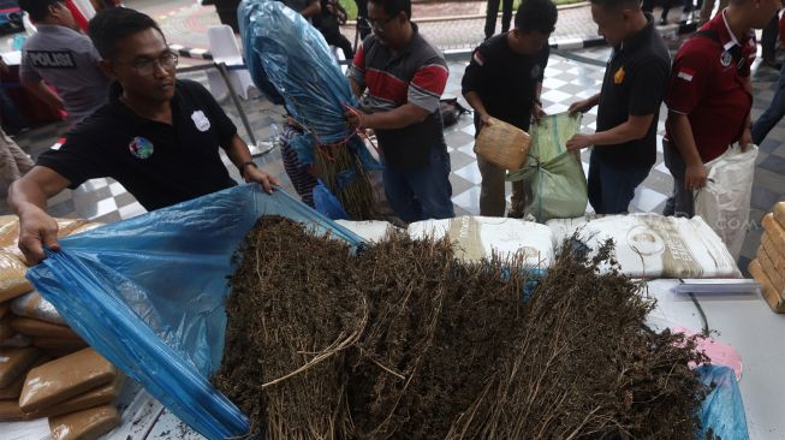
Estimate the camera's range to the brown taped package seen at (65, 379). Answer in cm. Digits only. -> 138
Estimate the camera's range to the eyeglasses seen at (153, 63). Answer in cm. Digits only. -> 145
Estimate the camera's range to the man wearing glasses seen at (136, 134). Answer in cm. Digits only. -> 153
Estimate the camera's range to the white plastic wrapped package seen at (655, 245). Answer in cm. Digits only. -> 163
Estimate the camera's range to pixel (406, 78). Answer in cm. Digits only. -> 203
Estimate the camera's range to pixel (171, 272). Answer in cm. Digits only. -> 136
